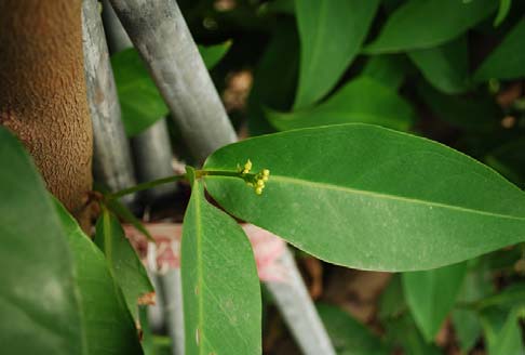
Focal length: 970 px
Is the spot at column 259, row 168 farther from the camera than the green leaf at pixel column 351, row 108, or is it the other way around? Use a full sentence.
Comparing the spot at column 259, row 168 with the green leaf at pixel column 351, row 108, the object at greater depth is the green leaf at pixel column 351, row 108.

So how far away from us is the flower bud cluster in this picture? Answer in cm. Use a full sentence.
As far as I can tell, the flower bud cluster is 37 cm from the camera.

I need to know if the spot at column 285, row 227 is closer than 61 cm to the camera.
Yep.

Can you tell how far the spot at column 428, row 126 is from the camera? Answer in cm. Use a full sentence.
In camera coordinates, the spot at column 428, row 126 has a depth of 64 cm.

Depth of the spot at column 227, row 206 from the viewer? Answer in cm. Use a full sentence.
Seen from the camera, the spot at column 227, row 206 lies at a depth of 37 cm.

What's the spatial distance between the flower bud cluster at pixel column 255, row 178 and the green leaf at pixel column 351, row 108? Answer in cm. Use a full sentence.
Going straight from the flower bud cluster at pixel column 255, row 178 to the green leaf at pixel column 351, row 108 covers 19 cm.

